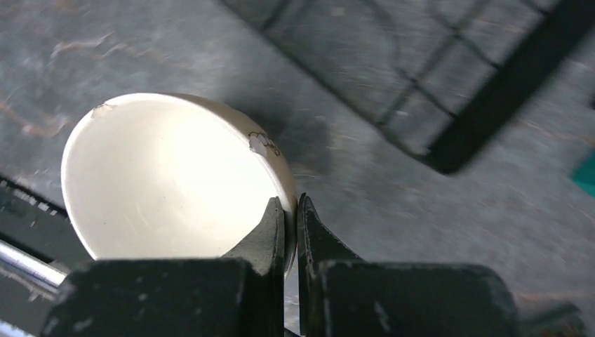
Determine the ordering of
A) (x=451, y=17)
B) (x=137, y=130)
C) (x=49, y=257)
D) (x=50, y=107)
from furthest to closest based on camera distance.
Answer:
(x=49, y=257), (x=50, y=107), (x=451, y=17), (x=137, y=130)

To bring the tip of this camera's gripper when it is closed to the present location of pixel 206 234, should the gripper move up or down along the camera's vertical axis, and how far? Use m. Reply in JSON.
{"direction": "down", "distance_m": 0.022}

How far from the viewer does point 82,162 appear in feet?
0.467

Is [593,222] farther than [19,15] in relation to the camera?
Yes

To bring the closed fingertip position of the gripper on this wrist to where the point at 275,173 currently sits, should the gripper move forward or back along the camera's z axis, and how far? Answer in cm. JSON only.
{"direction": "back", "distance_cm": 3.1}

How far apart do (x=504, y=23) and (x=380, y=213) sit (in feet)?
0.489

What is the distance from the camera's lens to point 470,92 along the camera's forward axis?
0.204 m

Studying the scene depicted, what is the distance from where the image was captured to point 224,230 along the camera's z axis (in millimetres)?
180

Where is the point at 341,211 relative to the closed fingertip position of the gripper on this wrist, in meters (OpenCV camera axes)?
(0.035, 0.015, 0.077)

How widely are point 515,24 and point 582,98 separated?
0.229 ft

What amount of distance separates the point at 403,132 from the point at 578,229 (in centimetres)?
15.4

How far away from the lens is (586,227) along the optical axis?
224 mm

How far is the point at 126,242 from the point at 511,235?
262 mm

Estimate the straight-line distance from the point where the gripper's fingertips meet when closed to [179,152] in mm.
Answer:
74

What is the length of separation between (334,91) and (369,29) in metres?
0.045

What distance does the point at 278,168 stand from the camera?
126 mm

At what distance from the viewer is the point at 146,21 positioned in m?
0.199

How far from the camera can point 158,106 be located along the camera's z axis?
13.8cm

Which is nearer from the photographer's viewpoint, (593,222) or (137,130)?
(137,130)

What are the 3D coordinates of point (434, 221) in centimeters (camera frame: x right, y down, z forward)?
(10.4, 3.9, 22.6)

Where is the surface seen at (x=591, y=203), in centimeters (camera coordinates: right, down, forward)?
(21.6, 2.5, 22.0)

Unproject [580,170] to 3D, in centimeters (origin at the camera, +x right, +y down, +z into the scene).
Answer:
(20.1, 0.0, 21.2)

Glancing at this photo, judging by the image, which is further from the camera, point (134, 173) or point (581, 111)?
point (581, 111)

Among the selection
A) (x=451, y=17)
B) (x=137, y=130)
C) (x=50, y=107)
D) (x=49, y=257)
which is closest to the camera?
(x=137, y=130)

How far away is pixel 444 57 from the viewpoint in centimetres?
20.0

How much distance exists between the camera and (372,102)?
20.8cm
